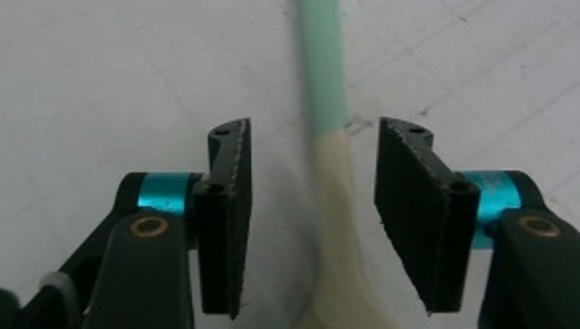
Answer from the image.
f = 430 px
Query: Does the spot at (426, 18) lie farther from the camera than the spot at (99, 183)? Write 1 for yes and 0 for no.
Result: 1
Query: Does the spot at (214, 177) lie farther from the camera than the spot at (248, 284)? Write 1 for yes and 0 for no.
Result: 0
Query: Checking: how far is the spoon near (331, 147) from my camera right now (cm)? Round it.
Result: About 12 centimetres from the camera.
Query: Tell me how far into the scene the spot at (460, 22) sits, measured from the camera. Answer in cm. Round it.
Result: Around 14 centimetres.
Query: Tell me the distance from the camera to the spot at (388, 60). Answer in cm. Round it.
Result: Roughly 14 centimetres.
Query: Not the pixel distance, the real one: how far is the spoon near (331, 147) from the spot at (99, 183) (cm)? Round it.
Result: Roughly 7 centimetres.
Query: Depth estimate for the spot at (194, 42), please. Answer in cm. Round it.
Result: 14 centimetres, roughly.
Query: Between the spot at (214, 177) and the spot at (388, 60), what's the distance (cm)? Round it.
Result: They're about 9 centimetres apart.
